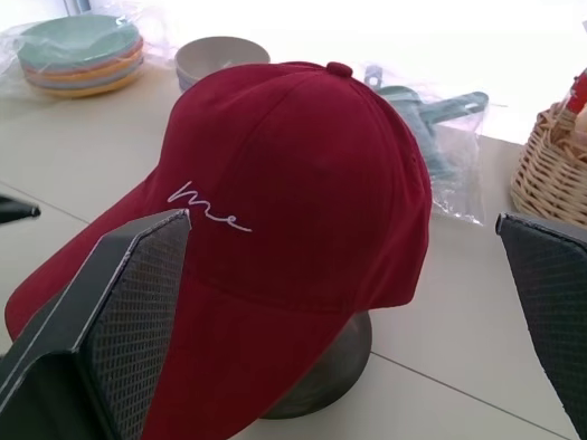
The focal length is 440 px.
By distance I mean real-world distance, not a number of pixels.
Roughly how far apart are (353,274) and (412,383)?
0.607ft

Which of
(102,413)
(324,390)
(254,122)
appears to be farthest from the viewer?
(324,390)

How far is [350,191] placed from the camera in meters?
0.20

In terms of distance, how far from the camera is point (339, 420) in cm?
32.4

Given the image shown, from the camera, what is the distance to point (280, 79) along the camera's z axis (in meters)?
0.21

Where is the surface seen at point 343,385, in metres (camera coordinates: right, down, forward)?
(0.037, 0.121, 0.331)

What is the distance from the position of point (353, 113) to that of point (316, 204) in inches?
1.96

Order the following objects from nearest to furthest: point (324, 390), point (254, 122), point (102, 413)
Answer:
1. point (102, 413)
2. point (254, 122)
3. point (324, 390)

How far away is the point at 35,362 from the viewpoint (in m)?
0.06

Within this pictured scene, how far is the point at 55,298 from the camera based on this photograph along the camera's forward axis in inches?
2.50

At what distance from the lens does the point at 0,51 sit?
648 millimetres

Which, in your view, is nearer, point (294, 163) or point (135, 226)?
point (135, 226)

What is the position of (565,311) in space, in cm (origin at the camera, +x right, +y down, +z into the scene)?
(4.8, 1.6, 8.0)

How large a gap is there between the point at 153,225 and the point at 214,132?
4.49 inches

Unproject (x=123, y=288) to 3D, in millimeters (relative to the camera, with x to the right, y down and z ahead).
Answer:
(-26, 10, 67)

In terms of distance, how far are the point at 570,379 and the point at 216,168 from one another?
0.15 m

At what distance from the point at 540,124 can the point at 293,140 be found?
0.35 metres

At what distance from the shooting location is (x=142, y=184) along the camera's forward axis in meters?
0.22

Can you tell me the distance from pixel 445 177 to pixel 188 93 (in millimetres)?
307

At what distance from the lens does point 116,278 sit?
0.07 m

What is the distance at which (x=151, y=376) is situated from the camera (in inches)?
3.02

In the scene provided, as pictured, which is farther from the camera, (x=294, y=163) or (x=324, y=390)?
(x=324, y=390)

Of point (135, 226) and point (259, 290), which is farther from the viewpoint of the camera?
point (259, 290)
